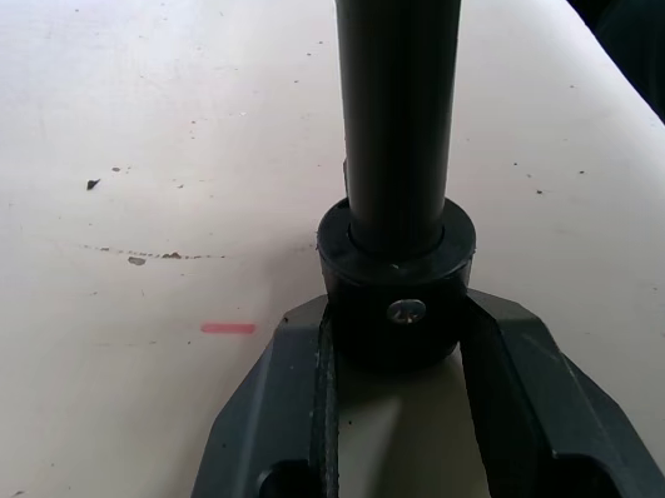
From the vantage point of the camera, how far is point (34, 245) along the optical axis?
128 millimetres

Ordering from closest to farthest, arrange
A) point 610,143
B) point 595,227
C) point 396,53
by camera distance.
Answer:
point 396,53, point 595,227, point 610,143

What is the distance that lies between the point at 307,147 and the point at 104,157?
61 mm

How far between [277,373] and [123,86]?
152mm

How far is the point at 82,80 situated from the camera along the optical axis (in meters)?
0.184

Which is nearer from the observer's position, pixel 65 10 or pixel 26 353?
pixel 26 353

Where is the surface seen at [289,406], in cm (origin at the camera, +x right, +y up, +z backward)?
(-0.5, -2.0, -6.3)

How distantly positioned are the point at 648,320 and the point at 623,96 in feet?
0.344

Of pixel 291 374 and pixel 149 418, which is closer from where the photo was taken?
pixel 291 374

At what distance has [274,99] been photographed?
176mm

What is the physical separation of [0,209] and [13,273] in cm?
2.7

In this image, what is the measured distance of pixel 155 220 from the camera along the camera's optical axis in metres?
0.132

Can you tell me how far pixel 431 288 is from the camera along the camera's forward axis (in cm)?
7.7

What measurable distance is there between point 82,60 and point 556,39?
19.6 centimetres

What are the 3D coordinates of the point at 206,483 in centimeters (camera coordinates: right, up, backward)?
(-1.5, -2.8, -5.8)

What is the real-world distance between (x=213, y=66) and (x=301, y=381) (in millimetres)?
159

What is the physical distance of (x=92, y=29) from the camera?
8.43 inches

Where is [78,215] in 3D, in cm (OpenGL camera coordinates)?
(-6.8, 0.9, -13.5)

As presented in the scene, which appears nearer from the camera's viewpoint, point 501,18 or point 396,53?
point 396,53

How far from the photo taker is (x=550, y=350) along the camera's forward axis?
68 mm

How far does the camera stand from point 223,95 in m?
0.178

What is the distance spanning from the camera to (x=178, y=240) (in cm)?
12.7

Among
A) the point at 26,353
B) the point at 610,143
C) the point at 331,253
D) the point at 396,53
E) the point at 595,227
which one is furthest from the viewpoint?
the point at 610,143
